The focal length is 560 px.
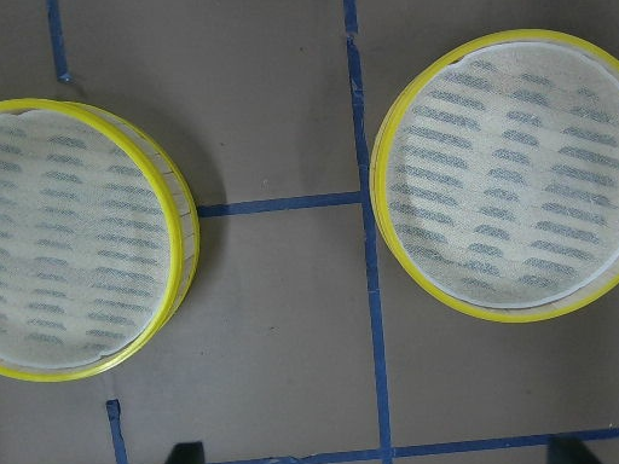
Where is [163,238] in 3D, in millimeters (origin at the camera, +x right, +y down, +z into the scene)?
(-119, 6, 463)

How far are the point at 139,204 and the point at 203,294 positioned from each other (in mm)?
97

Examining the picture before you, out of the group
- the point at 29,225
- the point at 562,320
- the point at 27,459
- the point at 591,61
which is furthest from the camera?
the point at 27,459

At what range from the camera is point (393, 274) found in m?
0.496

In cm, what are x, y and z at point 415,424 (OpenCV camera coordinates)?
(9.7, 17.8, 51.0)

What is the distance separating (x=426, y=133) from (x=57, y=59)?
1.019 feet

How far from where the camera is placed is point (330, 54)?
472 millimetres

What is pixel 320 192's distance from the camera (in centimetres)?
48.7

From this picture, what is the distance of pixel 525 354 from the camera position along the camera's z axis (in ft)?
1.639

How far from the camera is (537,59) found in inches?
17.14

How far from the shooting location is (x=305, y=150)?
48.3cm

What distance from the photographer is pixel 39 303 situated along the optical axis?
1.533 ft

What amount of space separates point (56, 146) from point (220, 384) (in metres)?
0.245

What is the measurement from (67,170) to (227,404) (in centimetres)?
24.4

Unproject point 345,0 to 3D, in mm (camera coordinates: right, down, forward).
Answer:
(29, -189, 465)

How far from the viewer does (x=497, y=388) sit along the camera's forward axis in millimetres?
504

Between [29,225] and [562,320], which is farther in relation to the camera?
[562,320]

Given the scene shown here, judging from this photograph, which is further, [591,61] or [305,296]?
[305,296]

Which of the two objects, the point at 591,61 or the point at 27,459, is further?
the point at 27,459

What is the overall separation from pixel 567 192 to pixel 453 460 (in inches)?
10.40

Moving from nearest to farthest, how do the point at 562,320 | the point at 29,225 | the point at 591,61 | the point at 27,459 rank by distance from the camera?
the point at 591,61
the point at 29,225
the point at 562,320
the point at 27,459

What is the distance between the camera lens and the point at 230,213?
490mm

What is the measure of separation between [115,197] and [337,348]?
0.229 metres
